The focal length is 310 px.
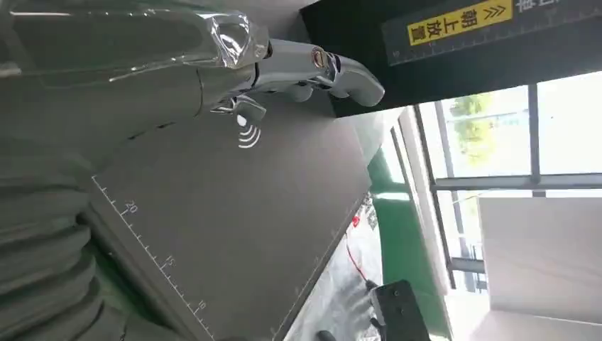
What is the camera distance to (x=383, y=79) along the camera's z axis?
1.188ft

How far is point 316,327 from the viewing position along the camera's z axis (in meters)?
0.362

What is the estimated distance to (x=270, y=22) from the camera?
0.335 meters

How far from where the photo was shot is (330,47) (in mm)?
377
